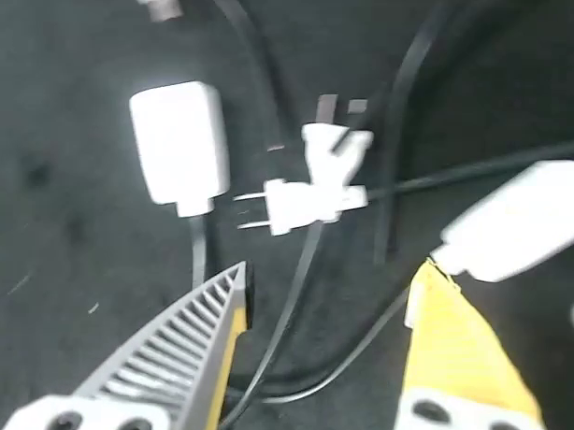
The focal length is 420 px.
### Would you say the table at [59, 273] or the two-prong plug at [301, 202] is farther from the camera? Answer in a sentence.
Of the table at [59, 273] and the two-prong plug at [301, 202], the camera is farther from the table.

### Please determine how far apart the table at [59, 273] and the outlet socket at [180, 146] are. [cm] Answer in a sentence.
The real-world distance between the table at [59, 273] and the outlet socket at [180, 146] is approximately 10.4 cm.

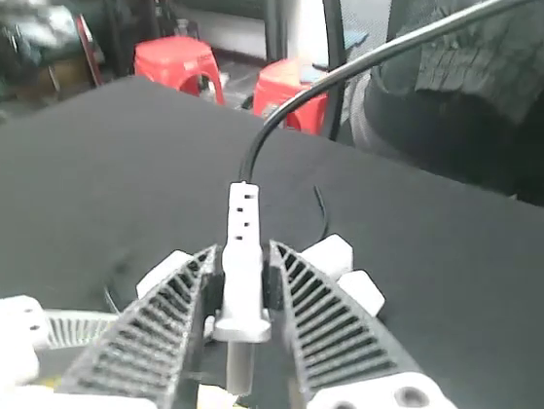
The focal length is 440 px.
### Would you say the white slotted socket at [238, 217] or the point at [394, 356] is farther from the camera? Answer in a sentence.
Of the white slotted socket at [238, 217] and the point at [394, 356], the camera is farther from the white slotted socket at [238, 217].

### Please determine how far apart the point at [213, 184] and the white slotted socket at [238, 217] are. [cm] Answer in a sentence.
The real-world distance between the point at [213, 184] and the white slotted socket at [238, 217] is approximately 34.3 cm.

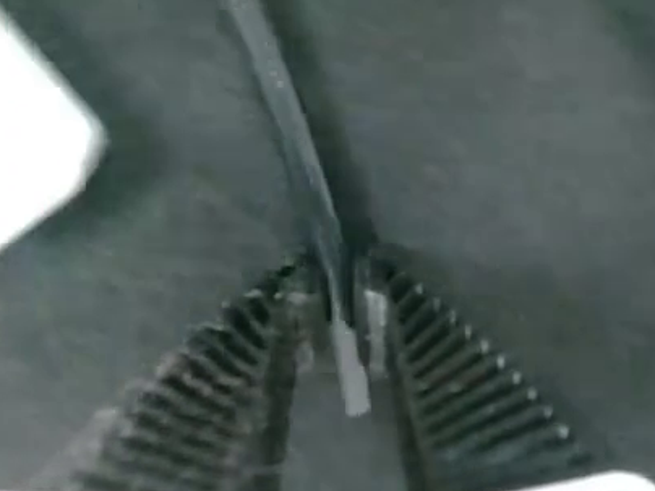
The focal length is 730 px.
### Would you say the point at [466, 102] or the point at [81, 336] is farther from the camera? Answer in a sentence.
Of the point at [466, 102] and the point at [81, 336], the camera is farther from the point at [81, 336].

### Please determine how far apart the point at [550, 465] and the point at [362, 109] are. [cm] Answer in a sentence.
The real-world distance between the point at [550, 465] and the point at [362, 109] is approximately 5.8 cm.

